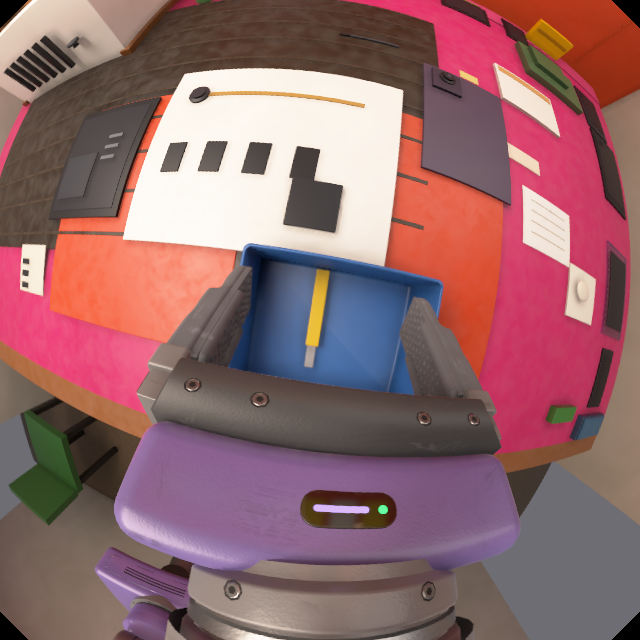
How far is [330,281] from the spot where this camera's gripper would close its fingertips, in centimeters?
29.7

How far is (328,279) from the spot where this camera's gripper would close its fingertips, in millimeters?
283

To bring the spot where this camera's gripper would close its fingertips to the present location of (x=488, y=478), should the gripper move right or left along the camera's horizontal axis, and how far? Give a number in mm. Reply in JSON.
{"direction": "right", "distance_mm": 36}

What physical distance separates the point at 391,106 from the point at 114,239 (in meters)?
0.65

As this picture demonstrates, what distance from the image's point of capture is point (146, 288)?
0.43 meters

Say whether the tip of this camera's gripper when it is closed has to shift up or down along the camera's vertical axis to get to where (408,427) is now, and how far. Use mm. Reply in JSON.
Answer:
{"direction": "down", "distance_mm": 38}

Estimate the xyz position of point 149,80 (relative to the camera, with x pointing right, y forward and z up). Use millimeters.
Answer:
(-453, 372, 637)

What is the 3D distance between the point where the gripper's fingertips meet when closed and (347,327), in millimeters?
305

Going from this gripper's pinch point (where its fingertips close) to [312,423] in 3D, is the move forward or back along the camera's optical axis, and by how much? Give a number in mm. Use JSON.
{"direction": "back", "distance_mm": 96}

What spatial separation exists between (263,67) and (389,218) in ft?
1.57

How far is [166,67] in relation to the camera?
36.7 cm

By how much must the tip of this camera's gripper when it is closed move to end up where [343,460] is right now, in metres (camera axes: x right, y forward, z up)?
(-0.001, -0.102, -0.041)

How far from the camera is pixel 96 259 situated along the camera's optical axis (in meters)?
0.42

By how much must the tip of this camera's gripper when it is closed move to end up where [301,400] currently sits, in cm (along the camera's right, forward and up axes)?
(-1.1, -9.1, -3.1)

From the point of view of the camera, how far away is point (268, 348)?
0.45 meters

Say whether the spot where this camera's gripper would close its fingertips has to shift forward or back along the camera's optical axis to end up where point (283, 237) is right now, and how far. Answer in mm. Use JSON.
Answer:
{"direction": "forward", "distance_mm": 272}

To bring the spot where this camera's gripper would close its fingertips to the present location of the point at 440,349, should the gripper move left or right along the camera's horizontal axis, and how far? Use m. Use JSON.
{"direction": "right", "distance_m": 0.048}

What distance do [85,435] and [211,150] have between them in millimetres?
2155

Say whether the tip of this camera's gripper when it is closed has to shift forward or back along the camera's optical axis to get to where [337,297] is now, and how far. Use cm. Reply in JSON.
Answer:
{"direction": "forward", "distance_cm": 29.5}

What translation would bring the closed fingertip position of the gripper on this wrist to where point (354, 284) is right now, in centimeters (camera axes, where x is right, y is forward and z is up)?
(5.3, 29.4, 5.1)
